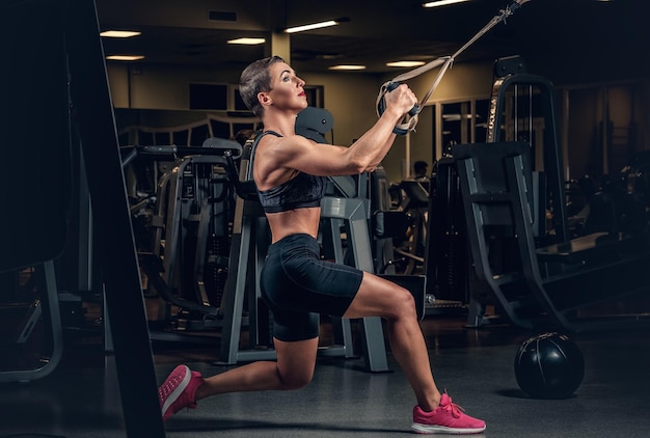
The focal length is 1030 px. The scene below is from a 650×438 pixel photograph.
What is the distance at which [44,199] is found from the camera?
141 centimetres

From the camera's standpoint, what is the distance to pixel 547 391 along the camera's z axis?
13.9ft

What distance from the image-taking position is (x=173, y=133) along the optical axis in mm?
9906

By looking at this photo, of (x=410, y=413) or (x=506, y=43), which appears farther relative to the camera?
(x=506, y=43)

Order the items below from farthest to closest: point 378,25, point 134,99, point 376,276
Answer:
point 134,99 > point 378,25 > point 376,276

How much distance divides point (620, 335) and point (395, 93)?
12.7 feet

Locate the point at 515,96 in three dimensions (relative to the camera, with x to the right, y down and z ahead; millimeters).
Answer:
(1270, -820, 6875)

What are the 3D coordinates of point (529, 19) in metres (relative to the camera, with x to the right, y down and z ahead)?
(3.08, -3.02, 15.57)

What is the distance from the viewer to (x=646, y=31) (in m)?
15.0

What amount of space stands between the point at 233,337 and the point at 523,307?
2079 mm

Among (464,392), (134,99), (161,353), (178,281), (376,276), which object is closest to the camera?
(376,276)

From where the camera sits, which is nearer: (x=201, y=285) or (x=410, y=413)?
(x=410, y=413)

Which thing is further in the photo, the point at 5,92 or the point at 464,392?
the point at 464,392

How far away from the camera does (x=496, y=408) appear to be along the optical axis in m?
4.09

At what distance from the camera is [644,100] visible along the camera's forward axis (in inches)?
589

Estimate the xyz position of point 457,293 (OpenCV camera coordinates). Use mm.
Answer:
(901, 505, 7020)

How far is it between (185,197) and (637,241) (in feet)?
9.93

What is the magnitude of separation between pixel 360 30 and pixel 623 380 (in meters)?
11.2

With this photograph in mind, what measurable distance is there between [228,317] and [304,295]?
1912mm

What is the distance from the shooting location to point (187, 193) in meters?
7.23

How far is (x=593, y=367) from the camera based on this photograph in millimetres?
5152

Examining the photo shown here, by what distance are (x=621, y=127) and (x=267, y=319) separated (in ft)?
36.4

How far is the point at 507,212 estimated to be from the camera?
20.3 feet
